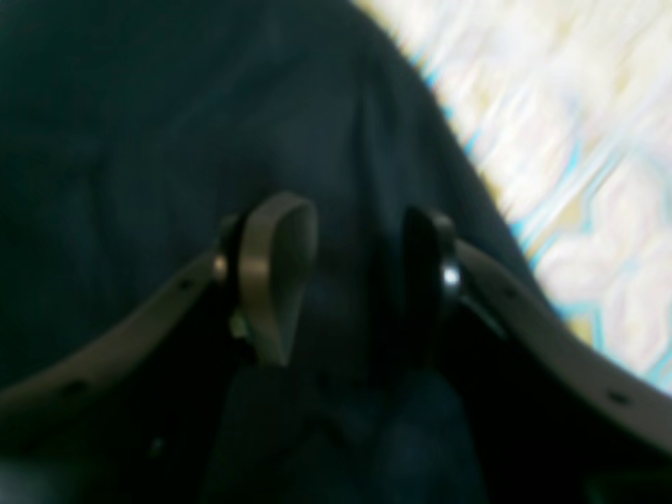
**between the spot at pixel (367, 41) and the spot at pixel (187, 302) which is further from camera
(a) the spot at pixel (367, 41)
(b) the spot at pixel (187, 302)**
a

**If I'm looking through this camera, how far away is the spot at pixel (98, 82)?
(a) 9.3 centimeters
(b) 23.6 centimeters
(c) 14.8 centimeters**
b

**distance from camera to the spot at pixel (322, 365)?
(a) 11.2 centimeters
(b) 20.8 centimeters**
b

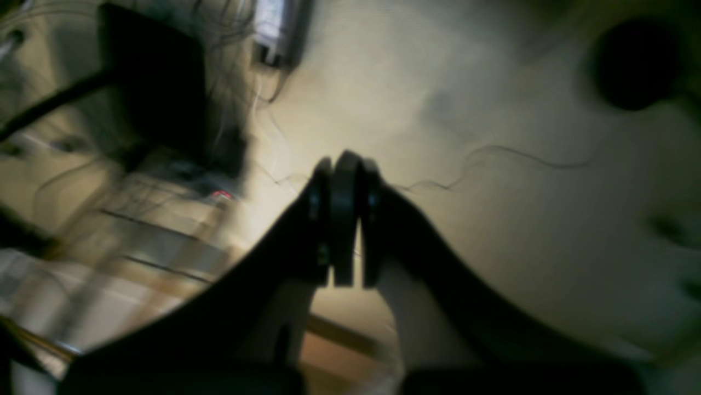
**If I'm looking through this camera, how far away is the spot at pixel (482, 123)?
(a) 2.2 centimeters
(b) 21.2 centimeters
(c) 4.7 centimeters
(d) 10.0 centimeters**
b

